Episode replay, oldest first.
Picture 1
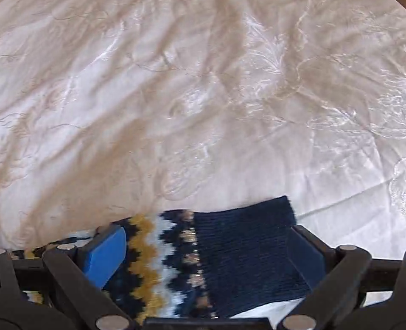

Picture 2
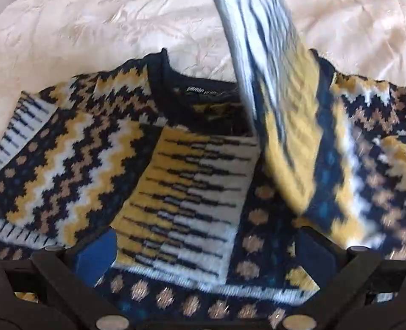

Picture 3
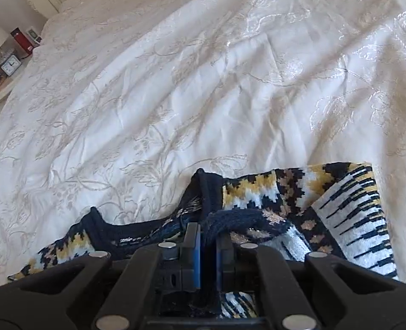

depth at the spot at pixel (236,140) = 14 in
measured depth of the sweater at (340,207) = 9 in
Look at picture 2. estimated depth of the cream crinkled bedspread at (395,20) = 11 in
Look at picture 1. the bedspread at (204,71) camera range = 15 in
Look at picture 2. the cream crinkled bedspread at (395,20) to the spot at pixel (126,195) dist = 14 in
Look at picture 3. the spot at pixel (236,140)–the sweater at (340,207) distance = 6 in
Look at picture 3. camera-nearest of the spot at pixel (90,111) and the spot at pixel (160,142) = The spot at pixel (160,142)
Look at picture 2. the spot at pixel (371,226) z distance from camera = 7 in
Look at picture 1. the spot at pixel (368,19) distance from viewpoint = 16 in
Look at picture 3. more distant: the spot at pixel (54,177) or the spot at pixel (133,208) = The spot at pixel (54,177)
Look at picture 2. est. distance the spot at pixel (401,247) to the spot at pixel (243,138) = 5 in
